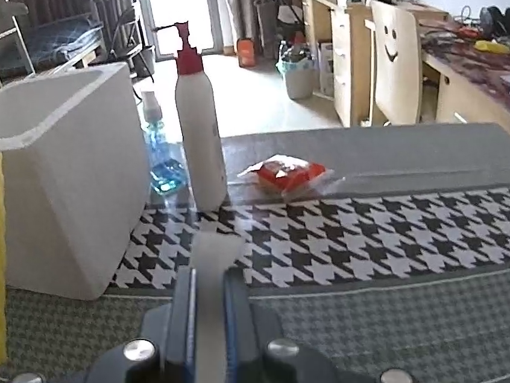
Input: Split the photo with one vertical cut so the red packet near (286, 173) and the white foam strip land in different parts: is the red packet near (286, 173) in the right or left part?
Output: right
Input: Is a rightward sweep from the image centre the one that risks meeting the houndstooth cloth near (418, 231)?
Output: yes
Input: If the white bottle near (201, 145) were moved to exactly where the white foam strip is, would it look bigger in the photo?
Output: yes
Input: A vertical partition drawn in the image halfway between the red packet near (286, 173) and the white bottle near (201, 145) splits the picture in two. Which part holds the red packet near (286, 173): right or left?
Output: right
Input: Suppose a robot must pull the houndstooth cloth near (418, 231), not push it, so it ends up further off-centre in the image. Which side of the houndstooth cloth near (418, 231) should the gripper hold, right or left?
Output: right
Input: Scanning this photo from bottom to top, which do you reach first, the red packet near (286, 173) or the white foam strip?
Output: the white foam strip
